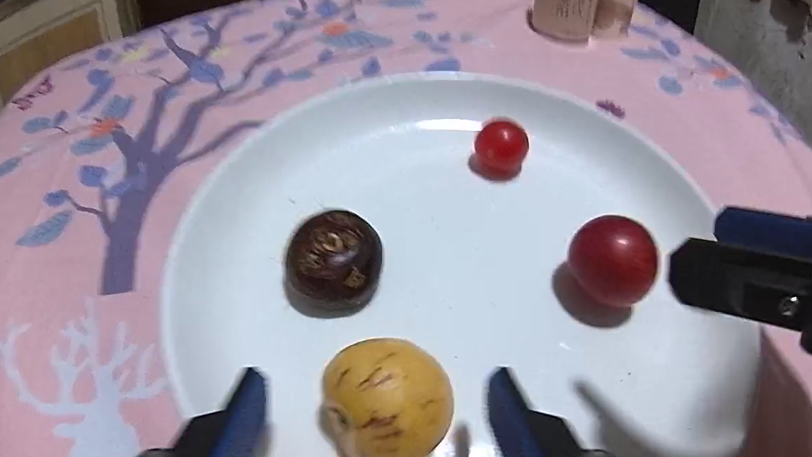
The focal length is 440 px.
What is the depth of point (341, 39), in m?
0.355
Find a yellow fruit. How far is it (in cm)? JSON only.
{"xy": [387, 395], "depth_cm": 11.4}
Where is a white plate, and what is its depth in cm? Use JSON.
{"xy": [655, 388], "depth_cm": 14.8}
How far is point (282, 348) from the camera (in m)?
0.169
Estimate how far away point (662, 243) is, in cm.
19.0
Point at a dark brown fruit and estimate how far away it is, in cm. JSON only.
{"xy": [332, 260], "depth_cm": 16.6}
